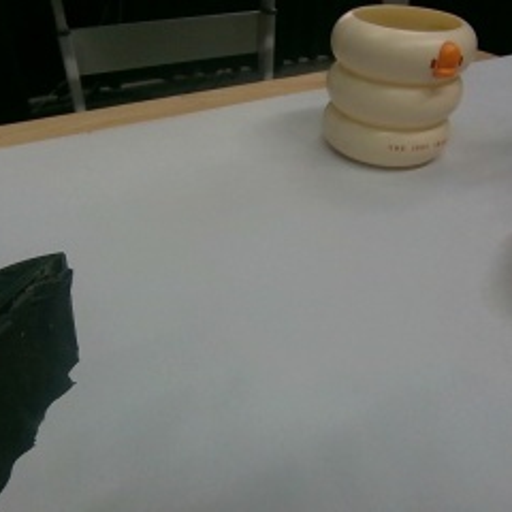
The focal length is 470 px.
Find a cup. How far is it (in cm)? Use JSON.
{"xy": [404, 48], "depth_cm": 30.3}
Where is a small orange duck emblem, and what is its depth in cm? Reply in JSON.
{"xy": [449, 62], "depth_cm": 30.4}
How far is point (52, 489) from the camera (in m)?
0.169
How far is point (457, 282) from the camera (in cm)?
26.3
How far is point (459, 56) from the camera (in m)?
0.306
